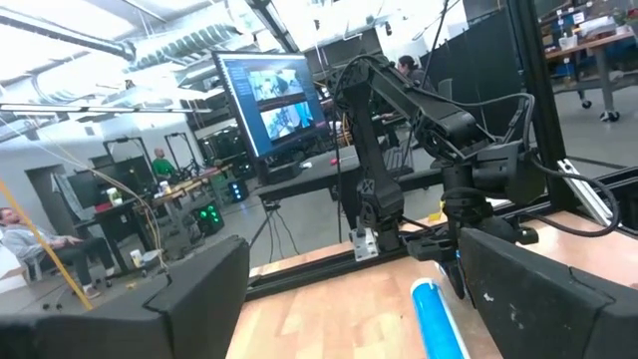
Q1. Which is closer to where the photo was taken from, the point at x=479, y=262 or the point at x=86, y=141? Tell me briefly.
A1. The point at x=479, y=262, I think.

Q2. What's the range from the camera to the point at x=318, y=166 (cm)? Round it. Tell me briefly.
A2. Its depth is about 143 cm.

Q3. Say the depth of the point at x=226, y=153. In cm, please. Round it. Tell me briefly.
A3. 579 cm or so.

Q4. If you measured straight from the point at x=149, y=53 to the point at x=226, y=153 with a ruler, what would you get (cm)? Round it. Tell me briefly.
A4. My estimate is 196 cm.

Q5. The point at x=239, y=299 or the point at x=149, y=53, farther from camera? Tell me briefly.
A5. The point at x=149, y=53 is more distant.

Q6. I want to know how far the point at x=153, y=127 is from the camera. In cm, please. Round it. Tell me briefly.
A6. Somewhere near 548 cm.

Q7. Taking depth into account, what's the distance between the point at x=239, y=299 and the point at x=86, y=141 (cm)? Round it. Tell me briefly.
A7. I'd say 641 cm.

